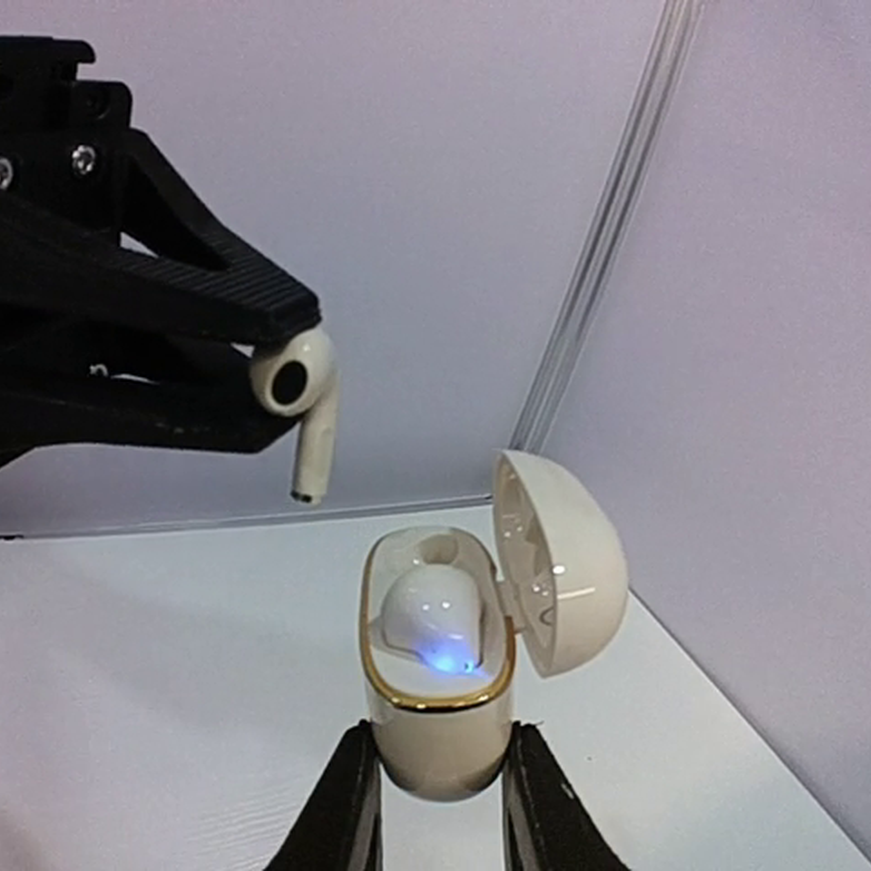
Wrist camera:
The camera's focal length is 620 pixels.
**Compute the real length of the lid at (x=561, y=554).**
Probably 30 millimetres.

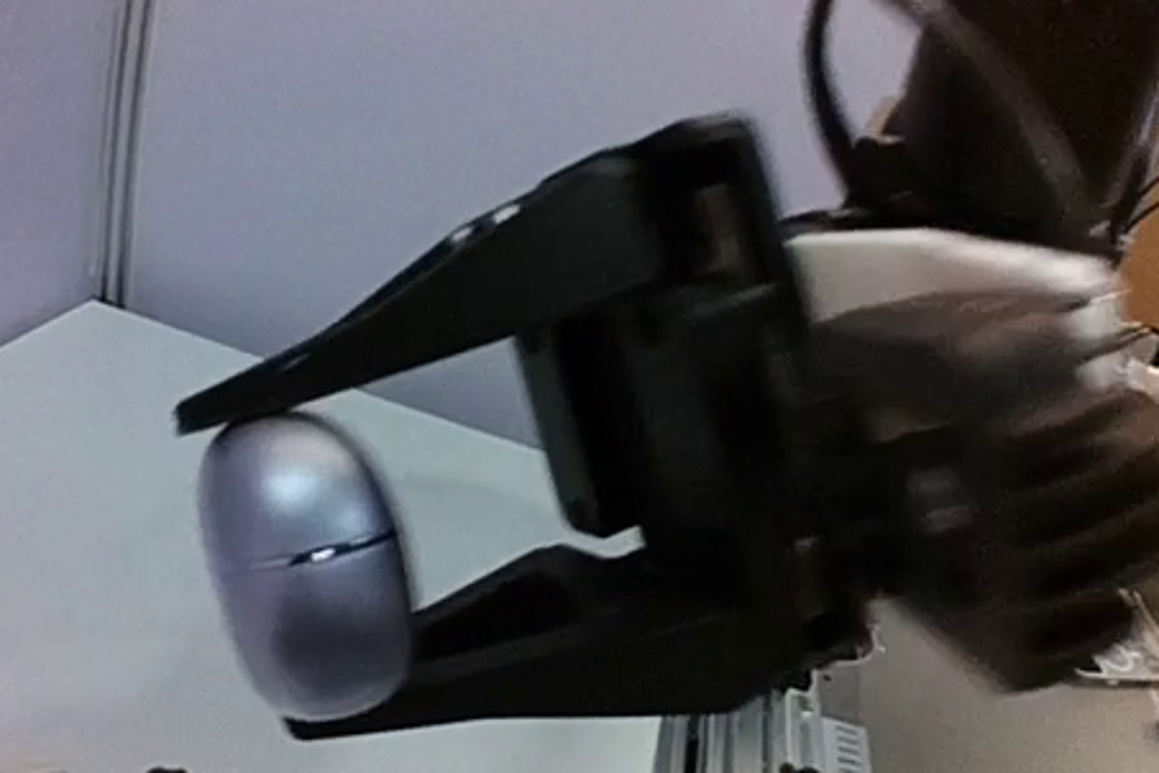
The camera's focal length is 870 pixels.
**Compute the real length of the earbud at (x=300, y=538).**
Probably 46 millimetres.

